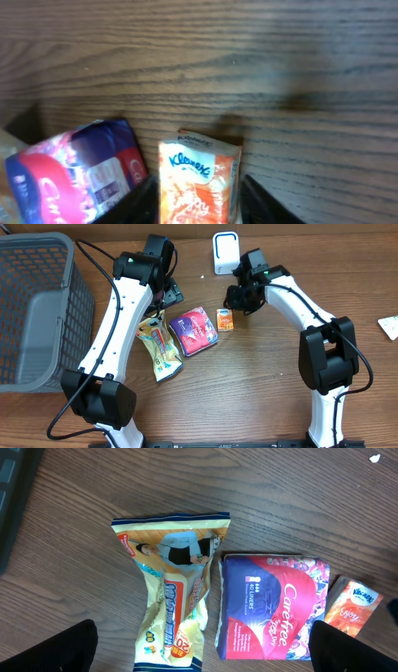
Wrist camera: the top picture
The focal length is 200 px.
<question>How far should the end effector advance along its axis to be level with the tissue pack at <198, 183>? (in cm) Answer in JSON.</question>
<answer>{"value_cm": 2}</answer>
